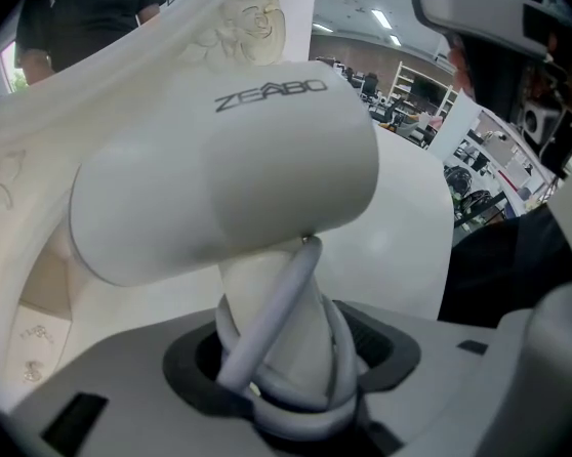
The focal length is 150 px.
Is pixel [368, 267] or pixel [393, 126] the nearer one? Pixel [368, 267]
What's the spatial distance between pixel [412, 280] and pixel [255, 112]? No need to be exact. 7 inches
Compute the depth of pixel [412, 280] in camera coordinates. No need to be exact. 5 inches
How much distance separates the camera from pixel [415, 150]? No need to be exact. 11 inches
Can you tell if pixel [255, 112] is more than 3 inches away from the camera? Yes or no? No
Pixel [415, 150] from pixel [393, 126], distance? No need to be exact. 83 inches
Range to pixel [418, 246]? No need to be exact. 5 inches
